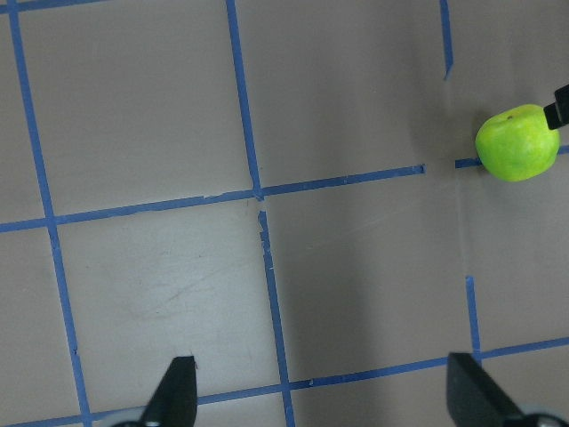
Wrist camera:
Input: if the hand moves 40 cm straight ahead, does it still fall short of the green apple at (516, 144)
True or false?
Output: false
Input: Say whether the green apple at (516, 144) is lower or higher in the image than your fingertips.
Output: higher
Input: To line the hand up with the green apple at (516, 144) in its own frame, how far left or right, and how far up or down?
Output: right by 22.2 cm / up by 10.0 cm
